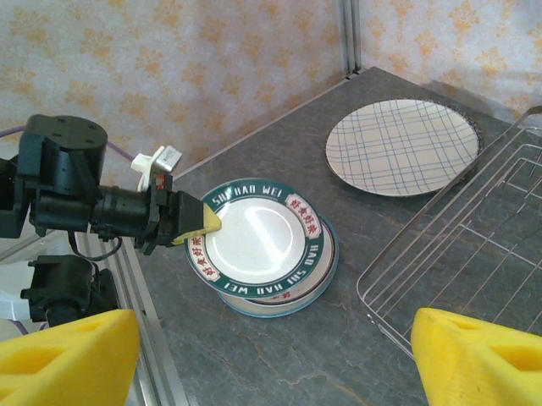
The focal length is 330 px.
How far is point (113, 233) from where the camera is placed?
0.368 meters

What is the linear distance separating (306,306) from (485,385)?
1.393ft

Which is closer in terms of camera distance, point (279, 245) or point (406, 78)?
point (279, 245)

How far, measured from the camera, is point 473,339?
71 millimetres

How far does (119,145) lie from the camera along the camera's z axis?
70.8cm

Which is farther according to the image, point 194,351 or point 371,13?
point 371,13

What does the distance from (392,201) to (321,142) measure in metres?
0.213

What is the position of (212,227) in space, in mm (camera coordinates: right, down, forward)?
(-81, 35, 429)

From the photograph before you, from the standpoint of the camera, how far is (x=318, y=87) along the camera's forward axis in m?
0.891

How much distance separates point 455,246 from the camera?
475mm

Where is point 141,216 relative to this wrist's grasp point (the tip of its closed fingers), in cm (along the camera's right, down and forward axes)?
(-14.8, -1.6, 27.5)

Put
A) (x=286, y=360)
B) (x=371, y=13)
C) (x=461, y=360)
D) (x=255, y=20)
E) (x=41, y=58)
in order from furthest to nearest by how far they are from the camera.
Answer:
(x=371, y=13)
(x=255, y=20)
(x=41, y=58)
(x=286, y=360)
(x=461, y=360)

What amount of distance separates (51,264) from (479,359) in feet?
1.717

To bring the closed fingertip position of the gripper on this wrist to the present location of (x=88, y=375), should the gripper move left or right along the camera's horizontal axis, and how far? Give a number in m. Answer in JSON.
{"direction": "left", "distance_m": 0.040}

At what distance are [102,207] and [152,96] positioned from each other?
41.3 cm

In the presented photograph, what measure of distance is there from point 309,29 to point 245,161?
1.181ft

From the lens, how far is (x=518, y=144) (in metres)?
0.568

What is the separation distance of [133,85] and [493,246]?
686mm

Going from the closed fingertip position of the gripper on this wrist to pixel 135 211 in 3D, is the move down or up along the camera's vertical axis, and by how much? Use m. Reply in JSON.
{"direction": "up", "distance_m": 0.022}

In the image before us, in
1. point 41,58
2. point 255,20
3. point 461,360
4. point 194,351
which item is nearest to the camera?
point 461,360

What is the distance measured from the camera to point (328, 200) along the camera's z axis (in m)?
0.590

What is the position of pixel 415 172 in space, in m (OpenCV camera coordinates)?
(0.235, -0.047, 0.550)

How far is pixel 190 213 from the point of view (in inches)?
16.00

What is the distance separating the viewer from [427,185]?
52.3 cm

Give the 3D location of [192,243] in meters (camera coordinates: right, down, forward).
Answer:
(-0.104, 0.054, 0.419)

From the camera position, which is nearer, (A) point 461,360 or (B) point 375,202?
(A) point 461,360

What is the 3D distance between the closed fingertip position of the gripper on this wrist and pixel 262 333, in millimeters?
399
